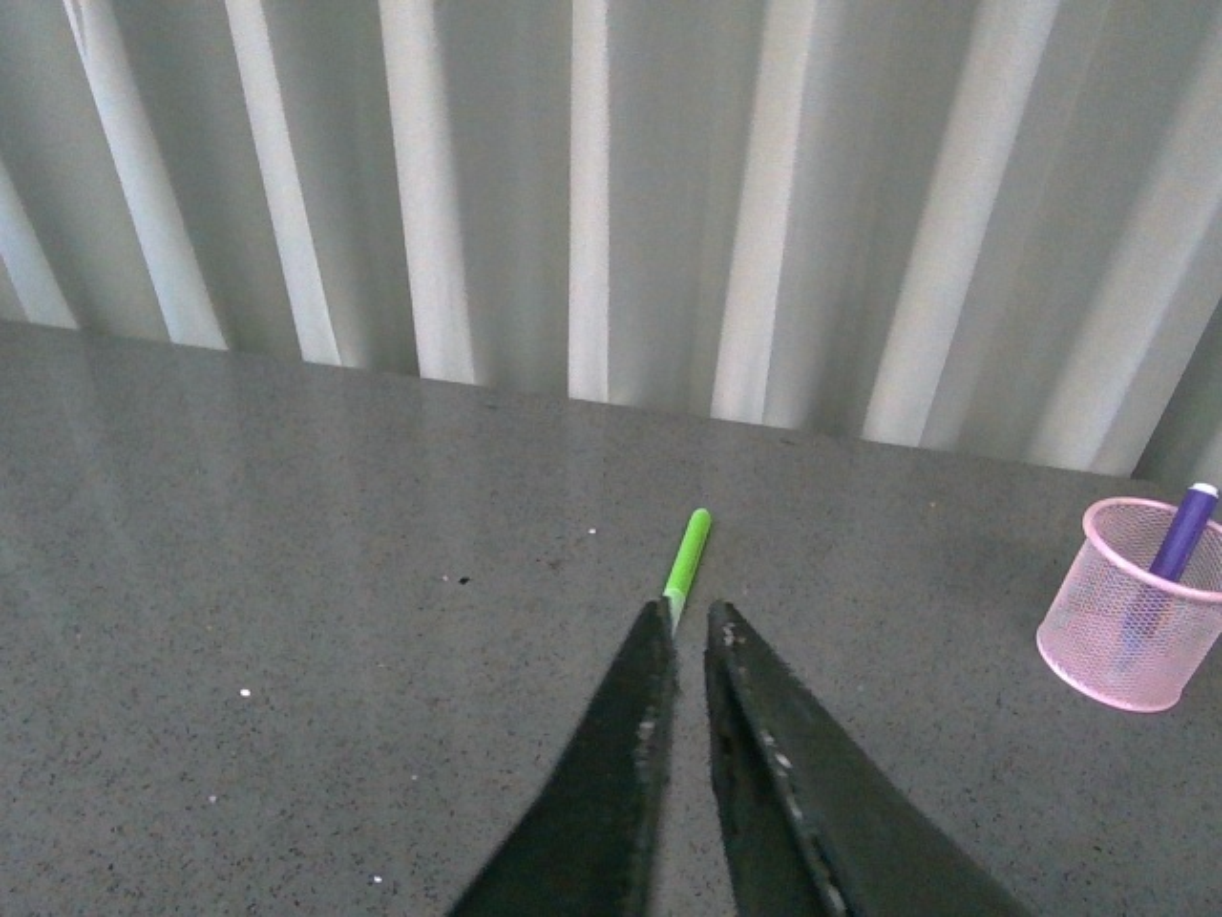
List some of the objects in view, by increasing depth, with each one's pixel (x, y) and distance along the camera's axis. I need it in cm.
pink mesh pen cup: [1123, 635]; 42.4 cm
purple marker: [1190, 522]; 44.1 cm
green marker: [676, 589]; 50.4 cm
white curtain: [991, 228]; 58.3 cm

